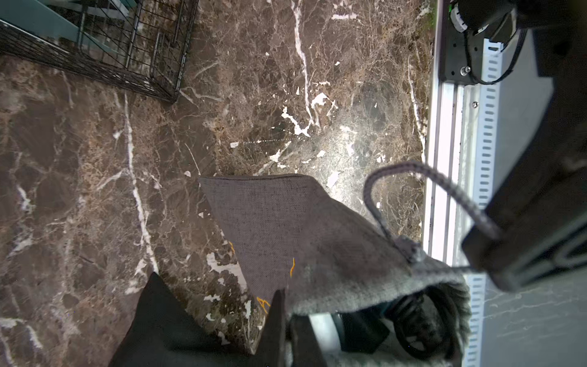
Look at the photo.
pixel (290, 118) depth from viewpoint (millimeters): 284
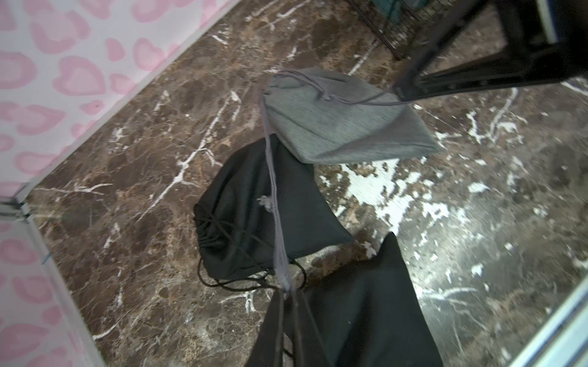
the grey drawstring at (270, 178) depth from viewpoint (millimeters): 270
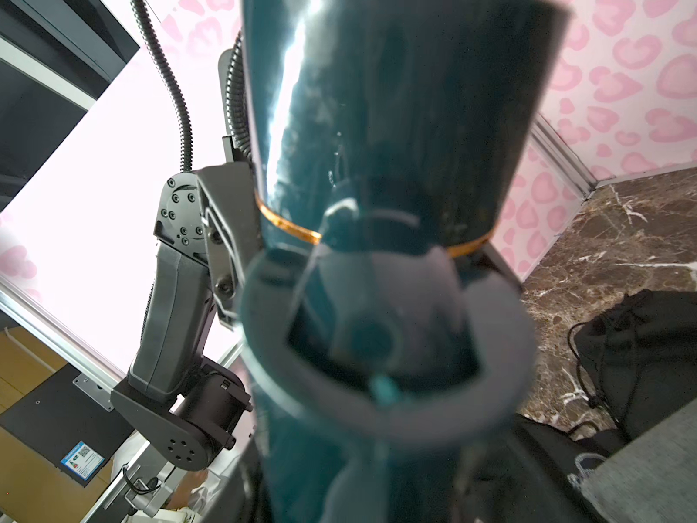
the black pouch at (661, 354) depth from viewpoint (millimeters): 323
